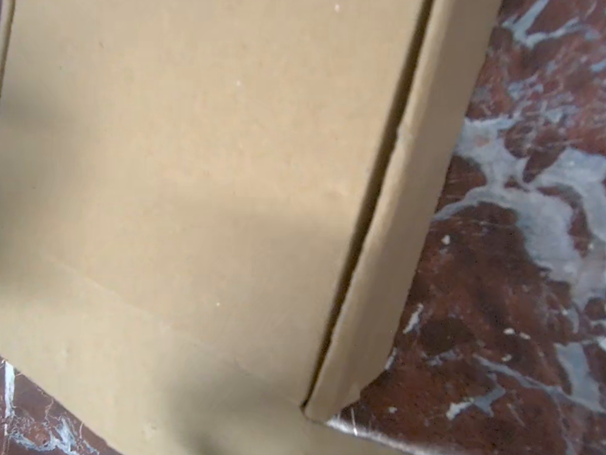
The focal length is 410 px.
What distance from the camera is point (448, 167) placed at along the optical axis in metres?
0.129

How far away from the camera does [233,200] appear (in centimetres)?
10.0

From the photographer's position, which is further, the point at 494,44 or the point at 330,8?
the point at 494,44

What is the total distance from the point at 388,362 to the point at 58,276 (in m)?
0.112

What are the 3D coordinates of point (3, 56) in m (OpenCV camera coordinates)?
(-0.109, -0.057, 0.148)

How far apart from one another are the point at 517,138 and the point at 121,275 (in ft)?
0.389

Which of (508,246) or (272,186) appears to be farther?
(508,246)

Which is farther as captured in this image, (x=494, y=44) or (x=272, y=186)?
(x=494, y=44)

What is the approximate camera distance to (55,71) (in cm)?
13.4

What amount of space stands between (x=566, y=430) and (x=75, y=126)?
6.50 inches

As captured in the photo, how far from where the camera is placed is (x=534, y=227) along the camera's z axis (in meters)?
0.119

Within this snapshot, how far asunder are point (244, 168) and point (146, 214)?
0.034 m

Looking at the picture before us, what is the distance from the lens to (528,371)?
116 mm

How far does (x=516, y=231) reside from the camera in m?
0.121

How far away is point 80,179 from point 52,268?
0.031 meters

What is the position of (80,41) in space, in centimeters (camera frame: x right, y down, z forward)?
(-7.0, -5.3, 12.9)

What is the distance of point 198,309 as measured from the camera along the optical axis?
0.103m

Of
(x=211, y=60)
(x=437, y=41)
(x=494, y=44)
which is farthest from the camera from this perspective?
(x=494, y=44)

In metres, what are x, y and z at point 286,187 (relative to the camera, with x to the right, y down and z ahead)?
(-0.004, -0.008, 0.094)

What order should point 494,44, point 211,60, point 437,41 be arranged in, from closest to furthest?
point 437,41 → point 211,60 → point 494,44

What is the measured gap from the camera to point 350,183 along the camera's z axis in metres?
0.088

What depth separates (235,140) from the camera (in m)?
0.101

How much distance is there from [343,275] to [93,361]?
0.086 meters
